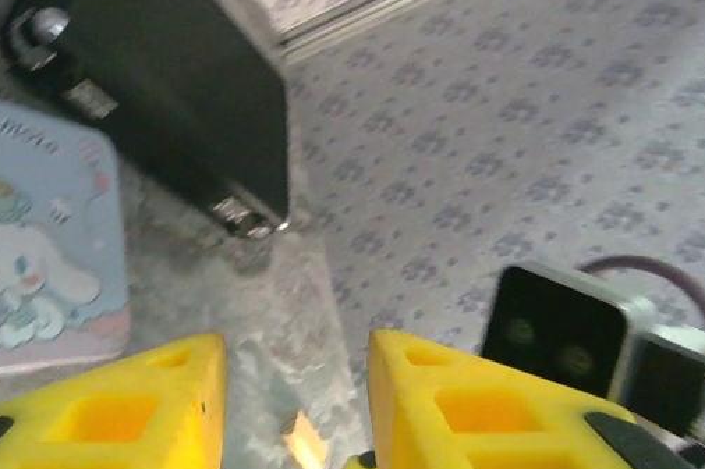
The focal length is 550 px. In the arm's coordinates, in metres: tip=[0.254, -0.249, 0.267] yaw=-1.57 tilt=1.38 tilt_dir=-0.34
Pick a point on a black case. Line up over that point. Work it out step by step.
Black case: pixel (114, 29)
Spot straight below the gripper: left of the image
Gap right in the image ≈ 0.053 m
Gap up in the image ≈ 0.293 m
Image right, in the arm's axes = (cos(yaw), sin(yaw)) = (cos(-1.57), sin(-1.57)) = (0.001, -1.000)
Image up, in the arm's axes = (-sin(yaw), cos(yaw)) = (1.000, 0.001)
Move = gap right × image right + gap up × image up = 0.053 × (0.001, -1.000) + 0.293 × (1.000, 0.001) = (0.293, -0.053) m
Target = tip + move = (0.254, -0.249) + (0.293, -0.053) = (0.547, -0.302) m
Length of the move = √(0.293² + (-0.053)²) = 0.298 m
Lined up before moving (within 0.02 m)? 0.298 ≥ 0.02, so no
